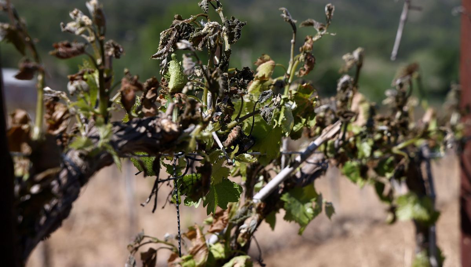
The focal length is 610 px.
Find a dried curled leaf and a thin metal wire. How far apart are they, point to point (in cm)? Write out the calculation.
Dried curled leaf: at (172, 40), depth ≈ 85.2 cm
Thin metal wire: at (178, 202), depth ≈ 88.4 cm
Difference in the image plane ≈ 23.0 cm
Depth difference = 88.4 - 85.2 = 3.2 cm
Straight-line distance = √(difference in the image plane² + depth difference²) = √(23.0² + 3.2²) = 23.2 cm
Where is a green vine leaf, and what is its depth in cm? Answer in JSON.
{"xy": [302, 205], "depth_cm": 108.1}
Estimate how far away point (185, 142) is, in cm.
81.3
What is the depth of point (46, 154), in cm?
72.0
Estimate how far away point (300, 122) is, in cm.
103.3
